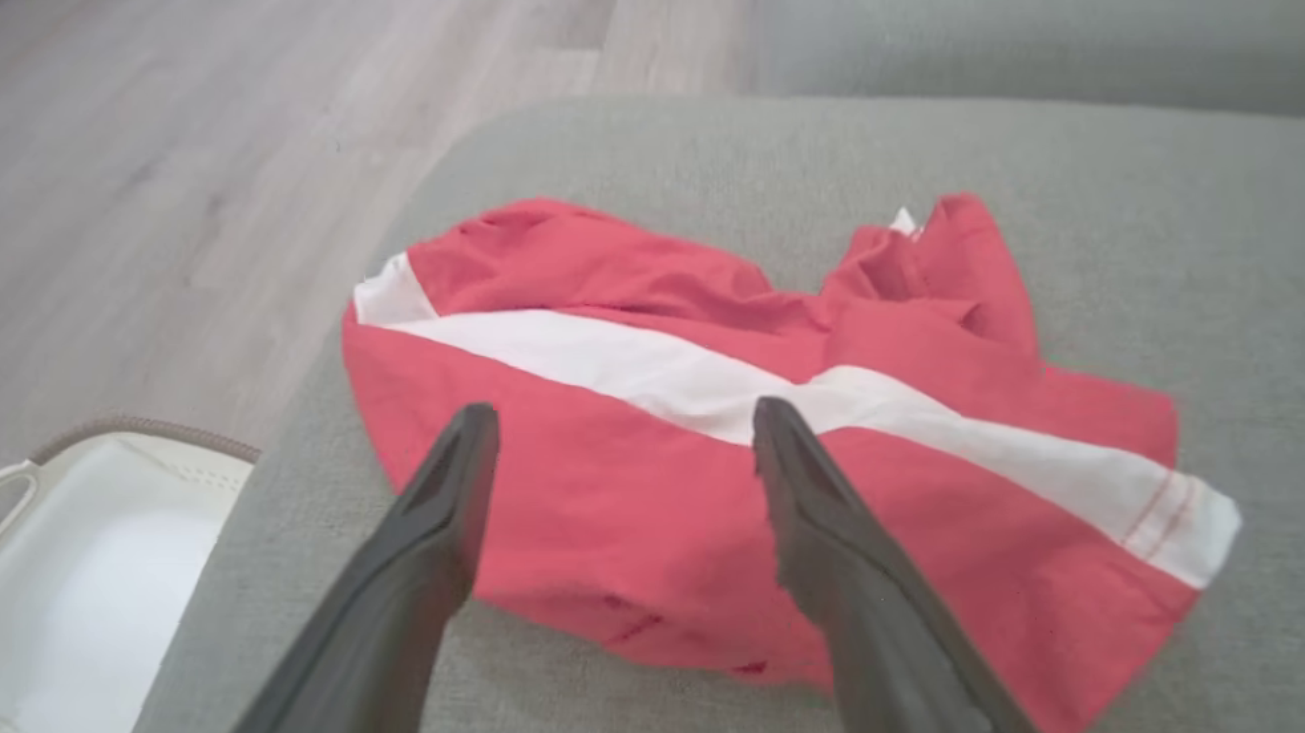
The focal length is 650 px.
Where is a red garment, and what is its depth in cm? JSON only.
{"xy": [596, 255], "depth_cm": 22.9}
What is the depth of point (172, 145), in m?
1.044
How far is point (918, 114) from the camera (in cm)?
32.9
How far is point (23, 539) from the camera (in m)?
0.475
